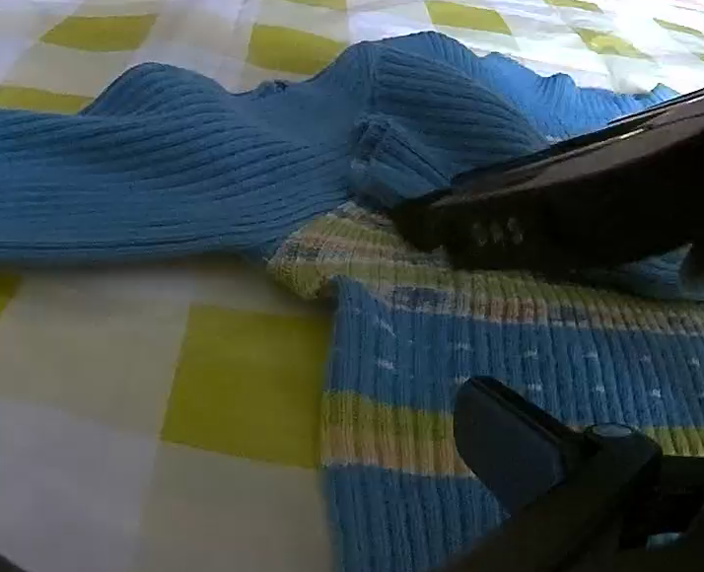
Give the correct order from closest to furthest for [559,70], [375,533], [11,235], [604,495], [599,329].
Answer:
1. [604,495]
2. [375,533]
3. [11,235]
4. [599,329]
5. [559,70]

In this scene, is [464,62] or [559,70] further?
[559,70]

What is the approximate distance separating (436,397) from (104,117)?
15.6cm

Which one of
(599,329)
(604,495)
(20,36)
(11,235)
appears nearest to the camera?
(604,495)

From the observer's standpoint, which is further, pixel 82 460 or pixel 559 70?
pixel 559 70

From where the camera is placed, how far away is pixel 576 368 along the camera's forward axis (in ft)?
0.745

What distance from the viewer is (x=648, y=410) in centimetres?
21.9

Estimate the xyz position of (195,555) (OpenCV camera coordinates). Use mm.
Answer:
(-35, 64, 163)

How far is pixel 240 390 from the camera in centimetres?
20.6

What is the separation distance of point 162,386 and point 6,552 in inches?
2.66

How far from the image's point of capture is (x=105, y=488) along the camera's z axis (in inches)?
6.74

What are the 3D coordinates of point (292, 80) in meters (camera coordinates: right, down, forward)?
(-0.028, -0.100, 0.351)

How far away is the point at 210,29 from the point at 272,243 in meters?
0.201

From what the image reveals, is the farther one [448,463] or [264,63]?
[264,63]

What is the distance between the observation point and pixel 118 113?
26.0 centimetres

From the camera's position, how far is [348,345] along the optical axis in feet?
0.694

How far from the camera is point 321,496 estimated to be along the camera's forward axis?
0.185m

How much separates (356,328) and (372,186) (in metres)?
0.069

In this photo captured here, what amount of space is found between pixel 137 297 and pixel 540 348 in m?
0.129

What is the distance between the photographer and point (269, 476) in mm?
186

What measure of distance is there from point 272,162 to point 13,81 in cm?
14.2

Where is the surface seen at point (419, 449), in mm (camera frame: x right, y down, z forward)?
(19, 44, 197)

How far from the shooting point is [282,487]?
184 millimetres
